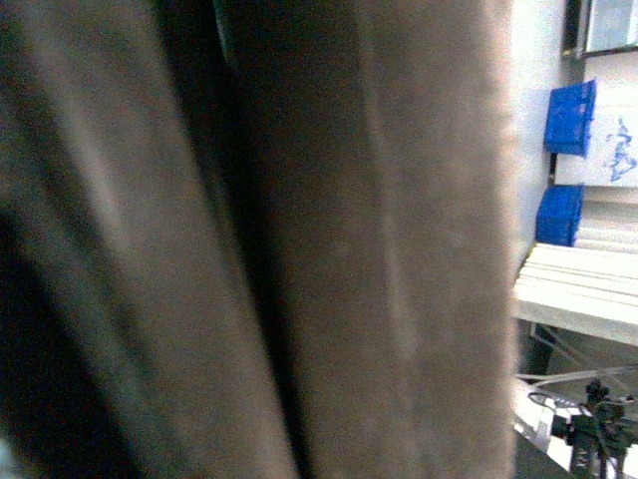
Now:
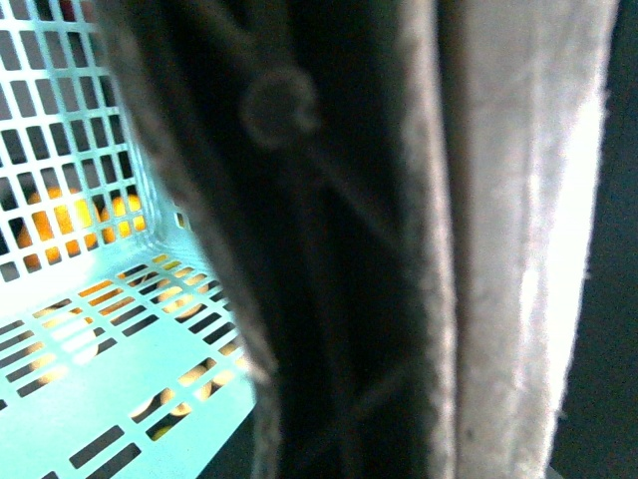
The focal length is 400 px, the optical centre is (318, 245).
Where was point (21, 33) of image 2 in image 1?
out of view
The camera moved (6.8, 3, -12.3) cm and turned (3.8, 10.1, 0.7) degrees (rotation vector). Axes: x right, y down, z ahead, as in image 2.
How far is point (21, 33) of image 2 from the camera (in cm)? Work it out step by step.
Same point in image 1: out of view, so can't triangulate
Depth ≈ 22.8 cm
